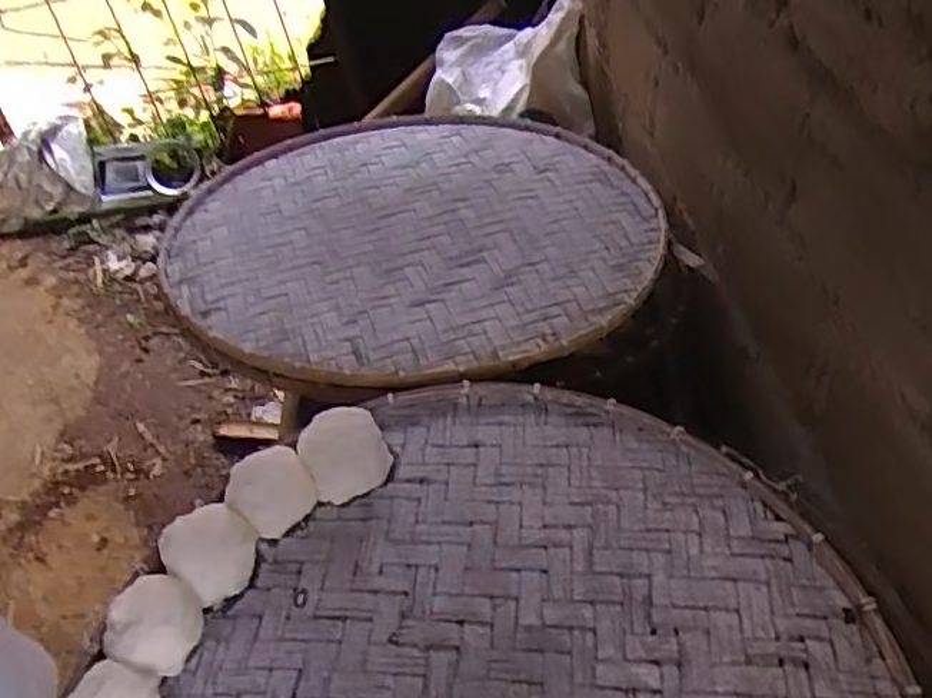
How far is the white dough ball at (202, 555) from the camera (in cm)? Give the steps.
Opposite edges: (176, 517), (247, 587)
True size ≈ 9.5 cm
Apparent size = √((247 - 176)² + (587 - 517)²) = 100 px
Focal length ≈ 800 px
Depth = focal length × true size / apparent size = 800 × 9.5 / 100 = 76.0 cm
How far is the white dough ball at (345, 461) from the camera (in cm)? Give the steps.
Opposite edges: (322, 411), (362, 495)
True size ≈ 9.5 cm
Apparent size = √((362 - 322)² + (495 - 411)²) = 93 px
Depth = focal length × true size / apparent size = 800 × 9.5 / 93 = 81.7 cm
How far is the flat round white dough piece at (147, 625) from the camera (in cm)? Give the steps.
Opposite edges: (158, 573), (158, 675)
True size ≈ 9.4 cm
Apparent size = 675 - 573 = 102 px
Depth = focal length × true size / apparent size = 800 × 9.4 / 102 = 73.7 cm
